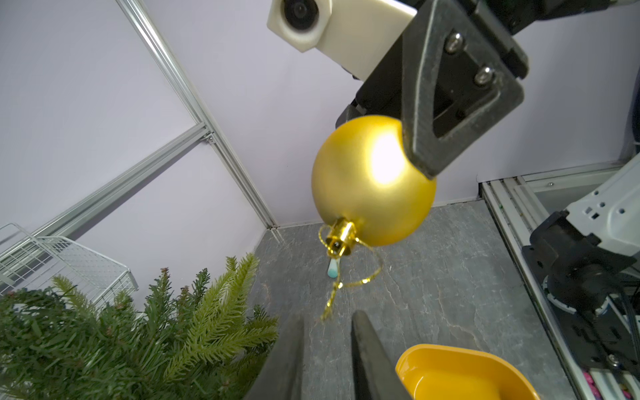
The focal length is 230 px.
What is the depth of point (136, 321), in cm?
20.6
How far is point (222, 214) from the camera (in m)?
0.729
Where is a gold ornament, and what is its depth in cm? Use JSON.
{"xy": [372, 192], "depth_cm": 8.6}
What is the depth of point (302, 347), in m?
0.088
